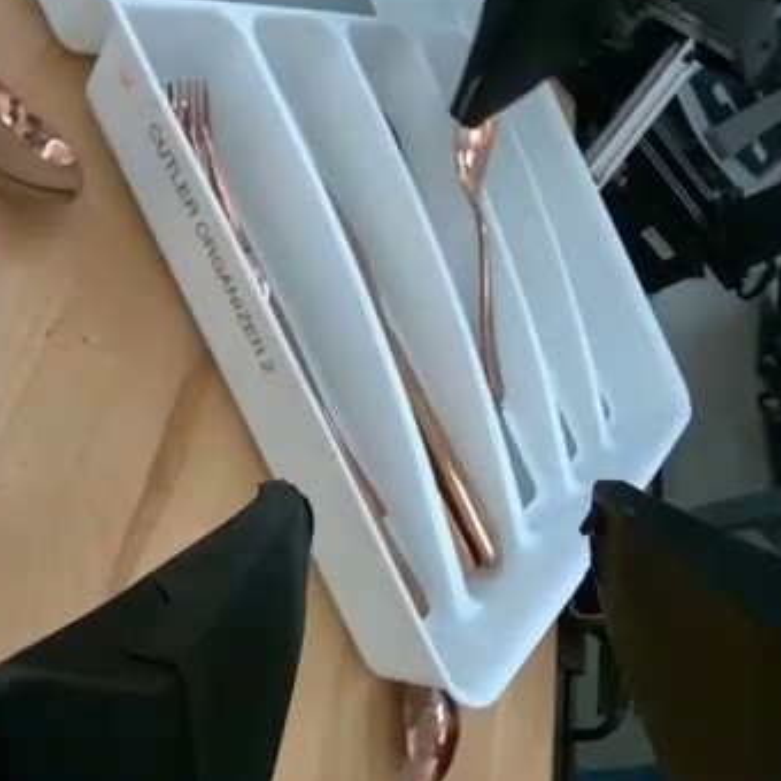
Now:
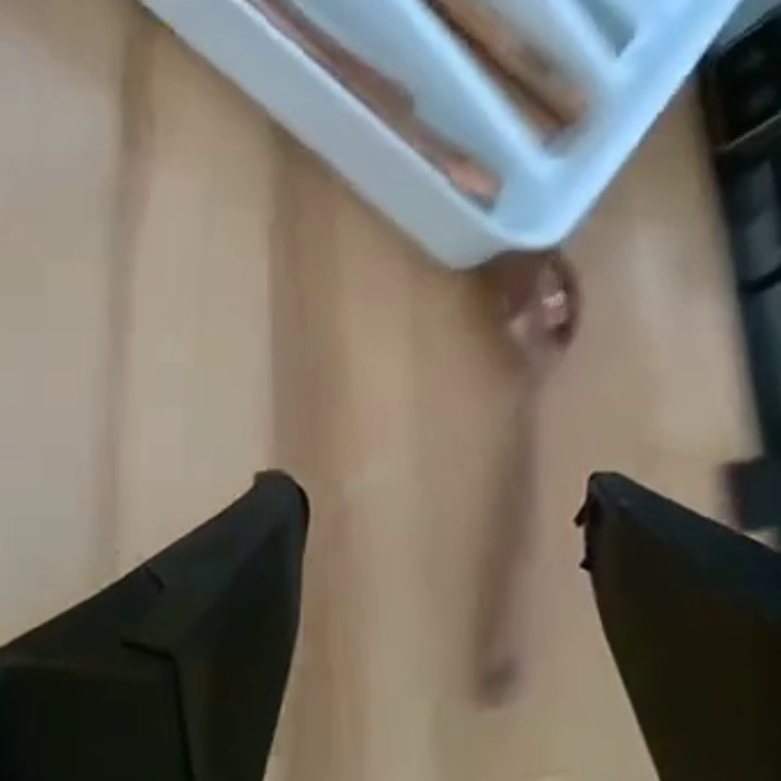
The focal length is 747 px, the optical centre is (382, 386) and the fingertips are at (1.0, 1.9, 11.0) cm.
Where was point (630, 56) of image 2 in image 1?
[534, 514]
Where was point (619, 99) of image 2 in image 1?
[529, 570]
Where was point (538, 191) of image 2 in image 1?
[460, 627]
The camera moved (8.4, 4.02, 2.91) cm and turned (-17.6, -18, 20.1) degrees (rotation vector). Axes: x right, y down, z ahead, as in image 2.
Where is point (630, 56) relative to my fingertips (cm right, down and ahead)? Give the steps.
Match in image 1: (534, 514)
Lens distortion: small
Without the rotation = (534, 514) rotated by (17.6, 18, -20.1) degrees = (802, 173)
Parallax in x = 802 - 630 = 172 px
Pixels from centre = 802 - 382 = 420 px
Depth = (focal length * move right - pixels from centre * move ahead) / parallax = (747 * 8.4 - 420 * 2.91) / 172 = (6274.8 - 1222.2) / 172 = 5052.6 / 172 = 29.4 cm
Right of the camera = (x - centre x) * depth / focal length = (630 - 382) * 29.4 / 747 = 9.8 cm
Down from the camera = (y - centre y) * depth / focal length = (56 - 386) * 29.4 / 747 = -13.0 cm
Offset = (right, down, depth) - fingertips = (9.8, -13.0, 29.4) - (1.0, 1.9, 11.0) = (8.8, -14.9, 18.4) cm
Between the fingers? no
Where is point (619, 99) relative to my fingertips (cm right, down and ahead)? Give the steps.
Match in image 1: (529, 570)
Lens distortion: small
Without the rotation = (529, 570) rotated by (17.6, 18, -20.1) degrees = (811, 235)
Parallax in x = 811 - 619 = 192 px
Pixels from centre = 811 - 382 = 429 px
Depth = (focal length * move right - pixels from centre * move ahead) / parallax = (747 * 8.4 - 429 * 2.91) / 192 = (6274.8 - 1248.39) / 192 = 5026.41 / 192 = 26.2 cm
Right of the camera = (x - centre x) * depth / focal length = (619 - 382) * 26.2 / 747 = 8.3 cm
Down from the camera = (y - centre y) * depth / focal length = (99 - 386) * 26.2 / 747 = -10.1 cm
Offset = (right, down, depth) - fingertips = (8.3, -10.1, 26.2) - (1.0, 1.9, 11.0) = (7.3, -12.0, 15.2) cm
Between the fingers? no
